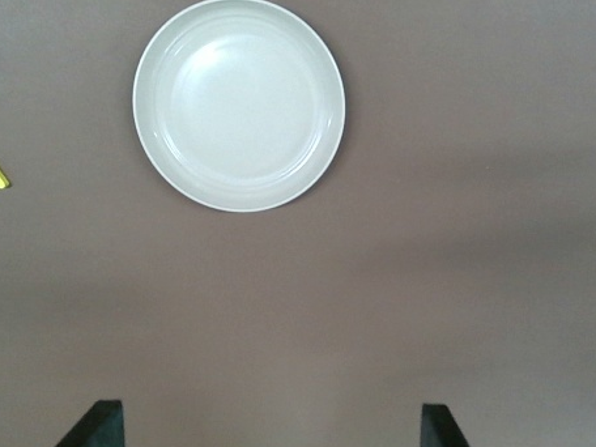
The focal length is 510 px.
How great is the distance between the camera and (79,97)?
498 millimetres

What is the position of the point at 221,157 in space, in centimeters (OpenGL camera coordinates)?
(-7.6, 6.6, -51.0)

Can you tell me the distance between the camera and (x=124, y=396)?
0.60 m

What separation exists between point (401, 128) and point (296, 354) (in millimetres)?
282

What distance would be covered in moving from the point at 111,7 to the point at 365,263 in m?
0.36

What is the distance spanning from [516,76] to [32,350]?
1.987ft

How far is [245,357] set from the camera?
0.59 meters

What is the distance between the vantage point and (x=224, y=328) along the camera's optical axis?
0.58 m

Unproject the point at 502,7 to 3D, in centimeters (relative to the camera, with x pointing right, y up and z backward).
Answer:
(19.4, 20.5, -47.3)

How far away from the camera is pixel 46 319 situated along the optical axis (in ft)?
1.88

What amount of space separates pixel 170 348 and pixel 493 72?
45.7cm

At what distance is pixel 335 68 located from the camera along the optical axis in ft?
1.54

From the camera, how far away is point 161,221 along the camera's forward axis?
1.763 feet

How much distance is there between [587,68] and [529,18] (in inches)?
3.08

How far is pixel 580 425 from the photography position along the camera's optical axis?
0.62 metres

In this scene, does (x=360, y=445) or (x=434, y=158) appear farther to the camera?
(x=360, y=445)

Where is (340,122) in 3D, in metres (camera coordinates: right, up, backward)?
(0.041, 0.097, -0.485)

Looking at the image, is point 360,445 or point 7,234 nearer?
point 7,234

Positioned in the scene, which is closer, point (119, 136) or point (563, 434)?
point (119, 136)

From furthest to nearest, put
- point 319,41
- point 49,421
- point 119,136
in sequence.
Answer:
point 49,421, point 119,136, point 319,41

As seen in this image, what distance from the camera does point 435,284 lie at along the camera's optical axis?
56.1 centimetres

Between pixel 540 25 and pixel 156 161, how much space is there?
15.45 inches

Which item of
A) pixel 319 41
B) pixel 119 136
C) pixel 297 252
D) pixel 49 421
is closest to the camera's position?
pixel 319 41
